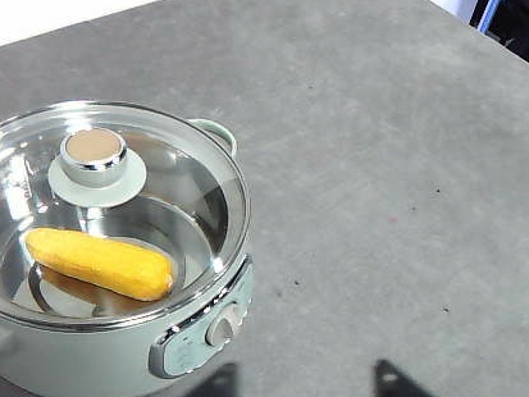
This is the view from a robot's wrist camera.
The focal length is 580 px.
In the real world, how long is the yellow corn, in centimeters?
approx. 13.6 cm
Is the yellow corn small enough across to fit a 6 cm opening?
yes
I'm wondering how far the yellow corn at (97, 265) is from the lid at (90, 167). Measure in centimeters.
approx. 11.0 cm
between the yellow corn and the pot which is further from camera
the yellow corn
